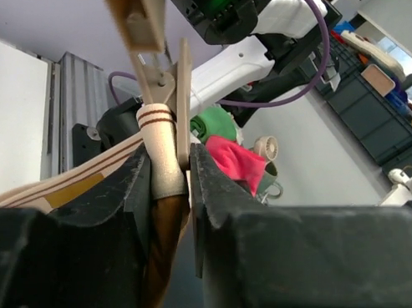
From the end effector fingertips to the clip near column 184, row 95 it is 2.7 cm.
